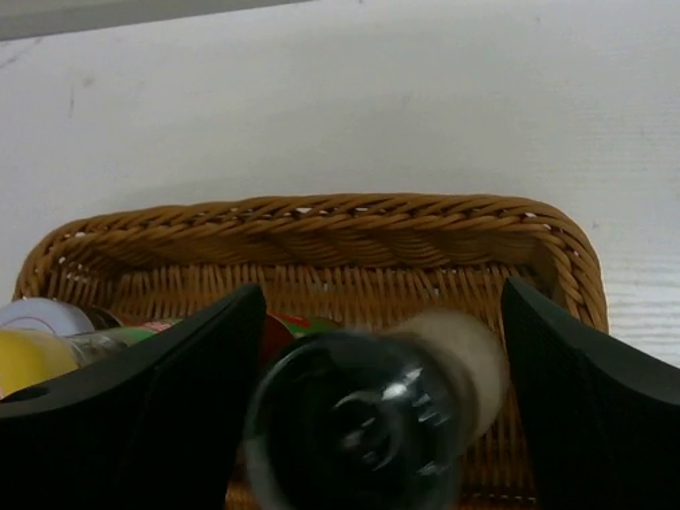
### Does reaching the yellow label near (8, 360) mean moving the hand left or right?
left

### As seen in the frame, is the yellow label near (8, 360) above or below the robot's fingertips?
below

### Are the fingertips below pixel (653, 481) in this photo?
no

